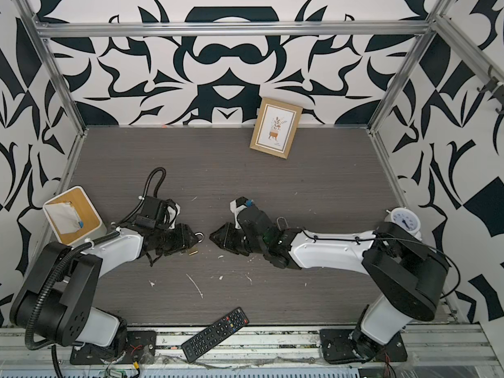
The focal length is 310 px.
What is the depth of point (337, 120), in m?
1.280
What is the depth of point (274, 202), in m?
1.016
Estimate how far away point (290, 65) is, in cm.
108.6
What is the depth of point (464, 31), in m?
0.849
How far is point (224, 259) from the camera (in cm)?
89.9
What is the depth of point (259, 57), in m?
1.058
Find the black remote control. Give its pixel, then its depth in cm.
(199, 345), 74.0 cm
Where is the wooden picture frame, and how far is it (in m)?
(274, 123), 1.118 m
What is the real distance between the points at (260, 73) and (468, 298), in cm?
89.6
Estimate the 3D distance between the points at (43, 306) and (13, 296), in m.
0.608
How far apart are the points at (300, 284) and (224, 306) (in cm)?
21.9
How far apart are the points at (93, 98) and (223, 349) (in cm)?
94.6
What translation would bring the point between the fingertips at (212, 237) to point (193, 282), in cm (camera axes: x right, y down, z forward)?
-5.2, 12.2, -1.3
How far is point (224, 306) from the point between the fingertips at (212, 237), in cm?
18.1
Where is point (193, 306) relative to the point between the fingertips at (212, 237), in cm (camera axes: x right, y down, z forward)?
-5.1, 17.1, -5.3
